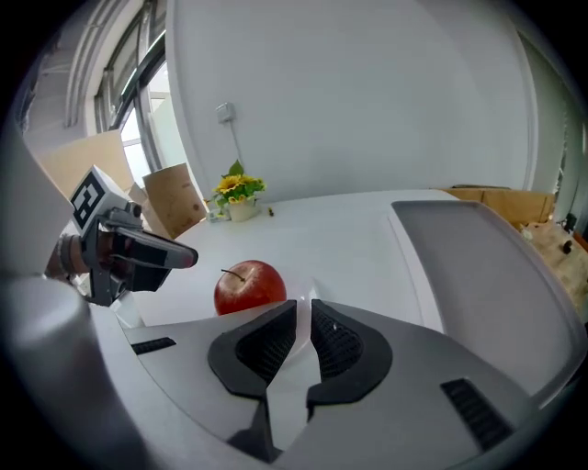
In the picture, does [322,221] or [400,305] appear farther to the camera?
[322,221]

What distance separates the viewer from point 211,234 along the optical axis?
0.476 metres

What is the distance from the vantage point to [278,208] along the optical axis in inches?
20.66

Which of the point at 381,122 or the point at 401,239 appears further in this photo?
the point at 381,122

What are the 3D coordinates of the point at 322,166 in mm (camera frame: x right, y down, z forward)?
(100, -305, 585)

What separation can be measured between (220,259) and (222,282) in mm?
218

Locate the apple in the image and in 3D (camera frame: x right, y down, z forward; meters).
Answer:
(250, 285), at (-0.047, 0.048, 0.123)

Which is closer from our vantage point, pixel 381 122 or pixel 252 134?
pixel 381 122

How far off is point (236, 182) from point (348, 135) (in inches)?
19.09

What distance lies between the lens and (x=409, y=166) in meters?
0.491

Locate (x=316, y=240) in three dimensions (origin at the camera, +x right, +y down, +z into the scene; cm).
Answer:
(3.5, 1.4, 29.0)

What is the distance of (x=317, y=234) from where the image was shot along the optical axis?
310 mm

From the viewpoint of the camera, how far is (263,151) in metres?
0.598

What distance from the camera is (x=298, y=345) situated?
12.8cm

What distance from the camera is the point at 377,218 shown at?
30.6cm

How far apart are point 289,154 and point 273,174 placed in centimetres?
12.9

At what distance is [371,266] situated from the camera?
0.643ft

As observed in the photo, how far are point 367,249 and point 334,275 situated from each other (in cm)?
8.1
